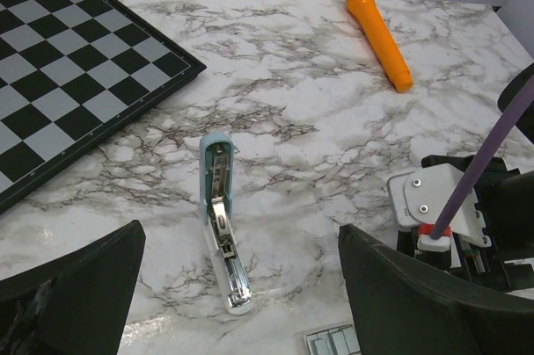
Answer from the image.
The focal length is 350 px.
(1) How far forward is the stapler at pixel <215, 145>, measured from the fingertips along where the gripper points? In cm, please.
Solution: 14.0 cm.
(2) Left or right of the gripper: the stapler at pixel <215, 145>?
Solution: Left.
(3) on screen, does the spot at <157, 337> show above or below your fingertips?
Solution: Below.
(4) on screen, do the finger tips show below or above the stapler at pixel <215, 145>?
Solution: Below.
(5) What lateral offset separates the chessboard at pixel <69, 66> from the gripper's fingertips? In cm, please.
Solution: 21.5 cm left.
